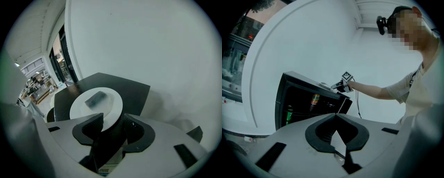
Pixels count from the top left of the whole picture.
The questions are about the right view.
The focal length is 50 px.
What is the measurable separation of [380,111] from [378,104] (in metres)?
0.090

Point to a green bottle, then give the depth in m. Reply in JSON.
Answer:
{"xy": [288, 115], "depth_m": 0.298}

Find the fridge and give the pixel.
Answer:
(291, 100)

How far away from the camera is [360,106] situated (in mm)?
589

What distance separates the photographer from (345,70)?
805 millimetres

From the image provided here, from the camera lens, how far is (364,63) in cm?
66.9

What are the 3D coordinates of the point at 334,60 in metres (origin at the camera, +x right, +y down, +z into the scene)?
(0.002, -0.401, 0.704)

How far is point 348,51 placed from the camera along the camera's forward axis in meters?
0.843

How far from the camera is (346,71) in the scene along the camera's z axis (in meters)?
0.390

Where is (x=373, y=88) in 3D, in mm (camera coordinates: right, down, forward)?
(297, 3, 338)

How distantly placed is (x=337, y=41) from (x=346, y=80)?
26.66 inches

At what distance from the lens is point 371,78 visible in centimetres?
59.3

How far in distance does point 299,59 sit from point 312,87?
0.416 meters

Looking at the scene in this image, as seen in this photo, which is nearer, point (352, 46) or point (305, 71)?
point (305, 71)

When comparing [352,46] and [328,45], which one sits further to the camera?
[352,46]

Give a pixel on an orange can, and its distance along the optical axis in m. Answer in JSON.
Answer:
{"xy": [315, 99], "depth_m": 0.391}

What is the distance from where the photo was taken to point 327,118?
0.084 m

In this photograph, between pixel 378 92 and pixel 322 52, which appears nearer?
pixel 378 92

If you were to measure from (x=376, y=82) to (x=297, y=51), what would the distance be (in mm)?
935

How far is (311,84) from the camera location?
20.2 centimetres
